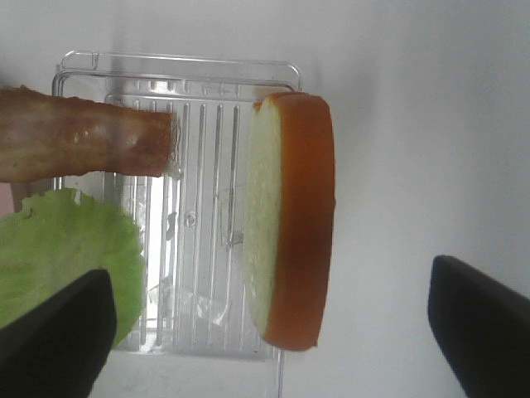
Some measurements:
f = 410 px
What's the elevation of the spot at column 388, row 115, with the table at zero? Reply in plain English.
The spot at column 388, row 115 is 0.0 cm above the table.
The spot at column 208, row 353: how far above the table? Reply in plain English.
Relative to the table, the height of the spot at column 208, row 353 is 0.0 cm.
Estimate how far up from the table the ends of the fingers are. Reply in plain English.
The fingertips are 15.5 cm off the table.
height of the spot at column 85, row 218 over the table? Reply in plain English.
Relative to the table, the height of the spot at column 85, row 218 is 3.5 cm.
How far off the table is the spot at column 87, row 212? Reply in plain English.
The spot at column 87, row 212 is 3.3 cm above the table.
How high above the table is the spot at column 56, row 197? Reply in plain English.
The spot at column 56, row 197 is 5.5 cm above the table.
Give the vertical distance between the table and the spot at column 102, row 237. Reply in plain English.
Measured up from the table, the spot at column 102, row 237 is at 2.3 cm.
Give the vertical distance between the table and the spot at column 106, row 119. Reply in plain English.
Measured up from the table, the spot at column 106, row 119 is at 1.6 cm.
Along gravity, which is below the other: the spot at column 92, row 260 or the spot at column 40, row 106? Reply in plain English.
Of the spot at column 92, row 260 and the spot at column 40, row 106, the spot at column 92, row 260 is lower.
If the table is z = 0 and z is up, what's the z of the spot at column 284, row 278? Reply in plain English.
The spot at column 284, row 278 is 13.5 cm above the table.
